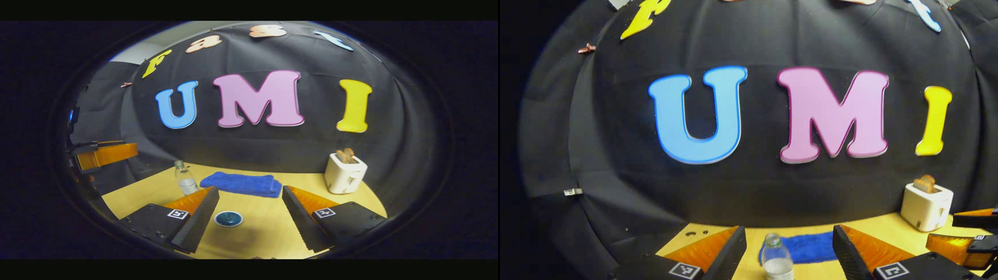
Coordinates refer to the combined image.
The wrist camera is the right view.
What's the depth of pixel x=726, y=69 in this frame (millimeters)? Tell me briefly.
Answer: The estimated depth of pixel x=726, y=69 from the camera is 525 millimeters.
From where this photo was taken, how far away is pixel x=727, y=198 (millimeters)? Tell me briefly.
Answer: The depth of pixel x=727, y=198 is 601 millimeters.
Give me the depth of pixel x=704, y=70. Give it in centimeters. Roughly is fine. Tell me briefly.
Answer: Looking through the camera, pixel x=704, y=70 is about 54 centimeters away.
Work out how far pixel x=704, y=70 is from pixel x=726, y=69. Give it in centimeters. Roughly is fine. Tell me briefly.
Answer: The distance of pixel x=704, y=70 from pixel x=726, y=69 is about 7 centimeters.
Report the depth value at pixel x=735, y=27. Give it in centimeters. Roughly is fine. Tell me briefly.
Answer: Relative to the camera, pixel x=735, y=27 sits at a depth of 51 centimeters.
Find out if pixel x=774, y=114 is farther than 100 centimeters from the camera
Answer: nope
